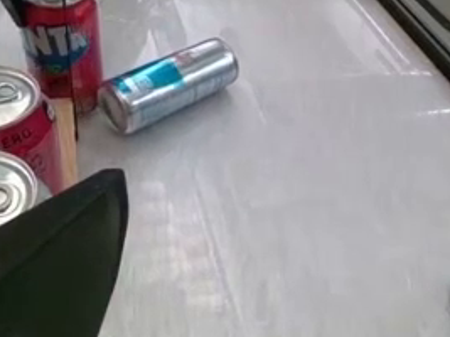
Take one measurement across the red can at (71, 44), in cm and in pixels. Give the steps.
Real size ≈ 6.0 cm
Edges: (25, 48), (99, 43)
Apparent size = √((99 − 25)² + (48 − 43)²) = 74 px
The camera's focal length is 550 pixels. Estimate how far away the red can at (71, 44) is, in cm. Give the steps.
Distance = focal length × real size / apparent size = 550 × 6.0 / 74 = 44.6 cm
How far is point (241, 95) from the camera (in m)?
0.577
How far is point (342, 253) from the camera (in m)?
0.432
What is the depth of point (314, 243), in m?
0.438
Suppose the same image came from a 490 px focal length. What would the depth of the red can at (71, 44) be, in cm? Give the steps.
Distance = focal length × real size / apparent size = 490 × 6.0 / 74 = 39.7 cm
